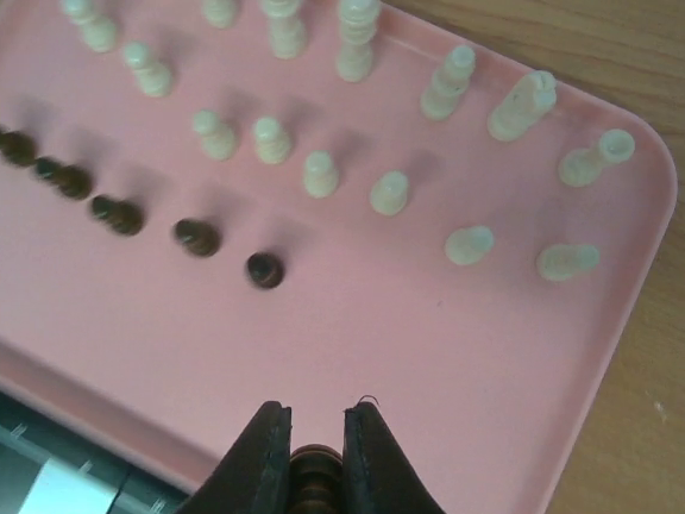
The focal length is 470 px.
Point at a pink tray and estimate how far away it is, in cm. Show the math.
Pixel: (146, 344)
Edge pixels: (170, 477), (340, 80)
Size in pixels = √((340 − 170)² + (477 − 80)²) = 432 px
True size ≈ 18.6 cm
Distance from the camera = focal length × true size ÷ size in pixels = 470 × 18.6 ÷ 432 = 20.2 cm
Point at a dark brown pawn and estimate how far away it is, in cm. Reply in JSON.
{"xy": [120, 215], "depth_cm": 19.2}
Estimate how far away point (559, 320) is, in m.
0.199
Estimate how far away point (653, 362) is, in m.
0.199
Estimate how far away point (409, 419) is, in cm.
19.7
